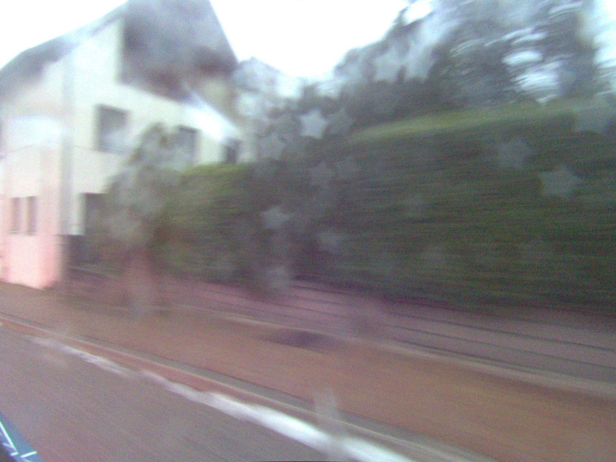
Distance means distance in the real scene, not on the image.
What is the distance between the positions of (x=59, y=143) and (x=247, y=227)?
287 inches

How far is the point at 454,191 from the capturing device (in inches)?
147

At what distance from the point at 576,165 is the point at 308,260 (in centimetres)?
296

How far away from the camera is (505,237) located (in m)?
3.47

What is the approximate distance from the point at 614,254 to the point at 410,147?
6.50ft

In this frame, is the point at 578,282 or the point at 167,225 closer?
the point at 578,282

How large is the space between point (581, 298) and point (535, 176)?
1.10 m

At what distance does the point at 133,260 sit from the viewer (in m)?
6.91

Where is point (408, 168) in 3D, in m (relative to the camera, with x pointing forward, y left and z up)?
(4.07, -1.06, 0.64)

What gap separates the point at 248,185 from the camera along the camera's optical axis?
5546 millimetres

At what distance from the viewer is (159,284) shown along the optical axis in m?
7.02

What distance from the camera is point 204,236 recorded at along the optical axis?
6012mm

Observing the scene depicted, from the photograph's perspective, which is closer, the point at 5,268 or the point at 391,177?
the point at 391,177

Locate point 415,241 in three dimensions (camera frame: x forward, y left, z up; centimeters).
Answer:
(399, -111, -10)

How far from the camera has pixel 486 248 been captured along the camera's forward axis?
3.56 m

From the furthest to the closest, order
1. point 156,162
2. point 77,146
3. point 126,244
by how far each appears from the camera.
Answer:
point 77,146
point 156,162
point 126,244

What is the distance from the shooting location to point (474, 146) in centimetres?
364

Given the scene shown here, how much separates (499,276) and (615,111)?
5.11ft

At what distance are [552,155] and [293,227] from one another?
2.87m

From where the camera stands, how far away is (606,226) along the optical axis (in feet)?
9.97

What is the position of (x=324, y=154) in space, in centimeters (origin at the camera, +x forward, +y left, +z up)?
(482, -21, 93)

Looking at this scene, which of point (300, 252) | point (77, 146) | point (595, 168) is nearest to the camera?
point (595, 168)

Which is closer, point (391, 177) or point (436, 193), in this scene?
point (436, 193)
